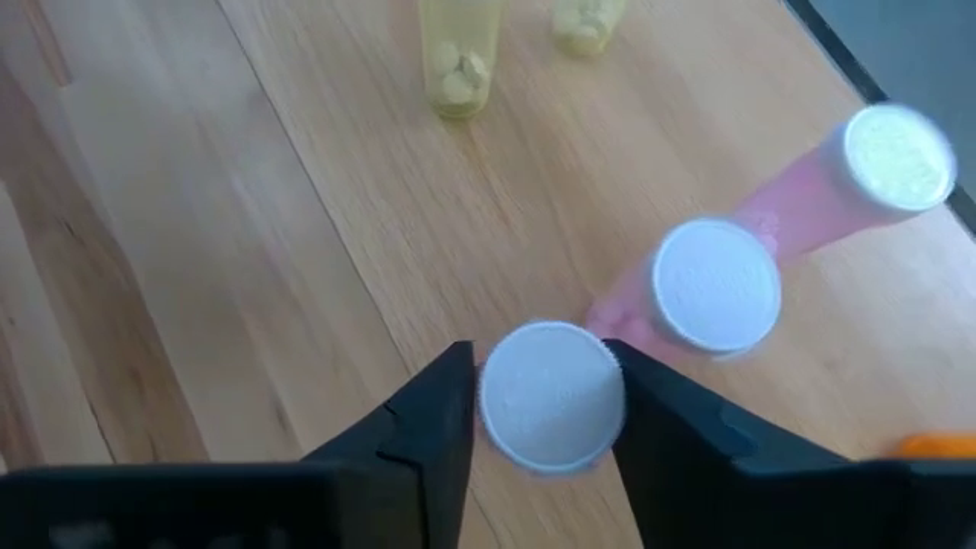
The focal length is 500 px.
**Question:** Someone behind the camera is looking at the pale yellow bottle at (452, 99). Which way should they turn their head to see the white-capped pink bottle at (690, 305), right or left?
**Answer:** right

**Question:** Suppose the white-capped pink bottle at (690, 305) and the pale yellow bottle at (452, 99) trade spots. Would the white-capped pink bottle at (690, 305) then be the one farther right in the image?
**Answer:** no

**Question:** If you pan a magnifier upward starting at the photo's bottom edge, which of the white cap at (551, 391) or the white-capped pink bottle at (690, 305) does it pass over first?
**Answer:** the white cap

**Question:** If this picture were rotated 90 degrees counterclockwise, which of the white-capped pink bottle at (690, 305) or the pale yellow bottle at (452, 99) would be further left?
**Answer:** the pale yellow bottle

